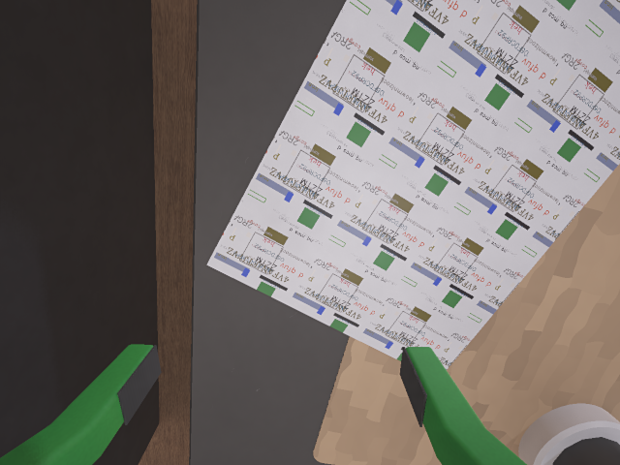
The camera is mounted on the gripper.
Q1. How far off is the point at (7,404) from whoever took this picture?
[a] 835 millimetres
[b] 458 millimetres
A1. [b] 458 millimetres

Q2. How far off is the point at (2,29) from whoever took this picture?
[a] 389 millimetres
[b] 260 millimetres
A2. [a] 389 millimetres

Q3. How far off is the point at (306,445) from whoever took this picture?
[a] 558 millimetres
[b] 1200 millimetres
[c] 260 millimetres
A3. [c] 260 millimetres

